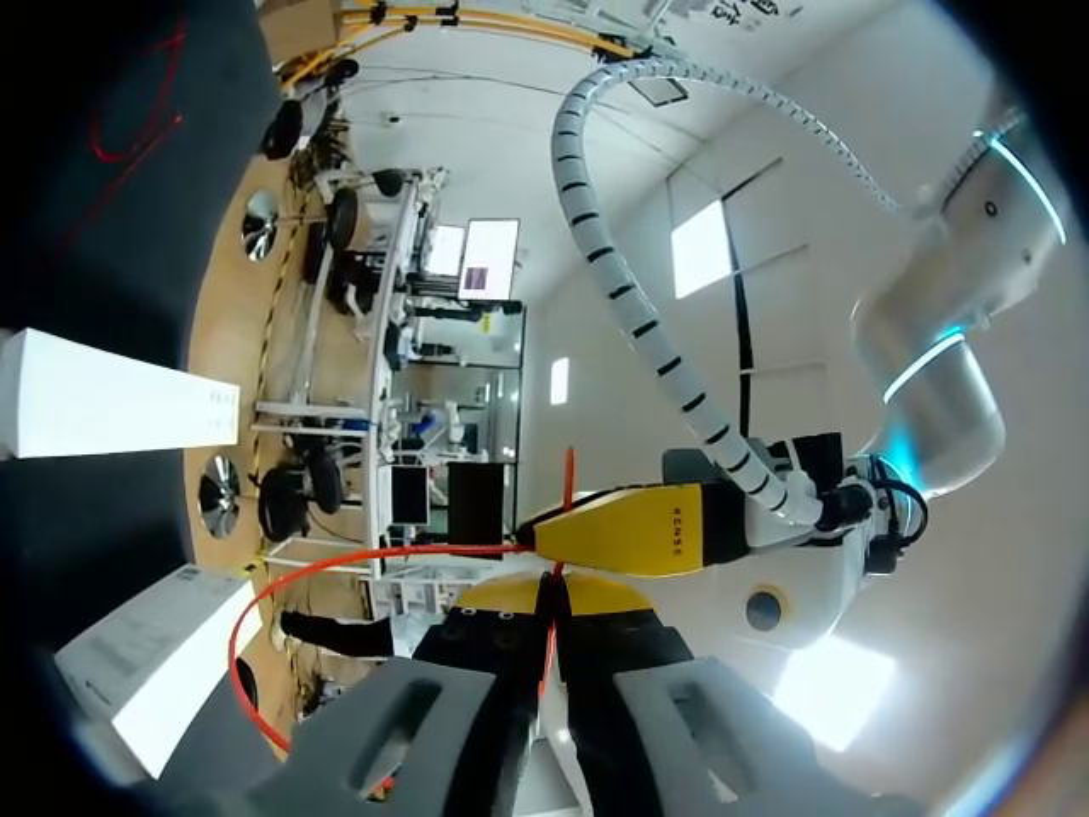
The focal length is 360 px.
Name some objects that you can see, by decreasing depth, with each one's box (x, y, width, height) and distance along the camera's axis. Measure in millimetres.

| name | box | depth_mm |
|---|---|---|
| computer monitor | [458, 220, 63, 81] | 2212 |
| computer monitor | [448, 463, 57, 82] | 2130 |
| computer monitor | [391, 465, 39, 61] | 1948 |

